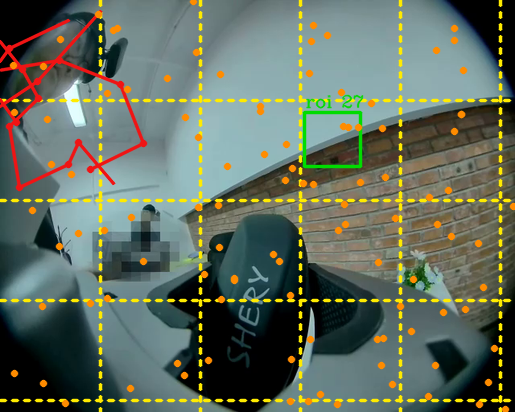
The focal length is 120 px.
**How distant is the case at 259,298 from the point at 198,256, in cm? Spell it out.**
One hundred eighty-seven centimetres

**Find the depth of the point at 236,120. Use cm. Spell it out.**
Sixty-three centimetres

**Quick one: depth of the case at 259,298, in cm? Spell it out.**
Seven centimetres

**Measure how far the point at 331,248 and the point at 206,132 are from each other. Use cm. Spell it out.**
One hundred eighteen centimetres

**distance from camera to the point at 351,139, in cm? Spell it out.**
Forty-one centimetres

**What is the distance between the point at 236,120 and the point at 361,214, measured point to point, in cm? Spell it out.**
Eighty-two centimetres

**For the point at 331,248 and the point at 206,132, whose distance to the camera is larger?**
The point at 206,132

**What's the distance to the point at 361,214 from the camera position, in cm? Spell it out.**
Forty-four centimetres

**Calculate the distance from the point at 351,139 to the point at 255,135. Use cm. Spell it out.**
Forty-five centimetres

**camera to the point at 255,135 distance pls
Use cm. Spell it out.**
Fifty-six centimetres

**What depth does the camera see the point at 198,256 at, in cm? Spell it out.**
One hundred fifty-nine centimetres

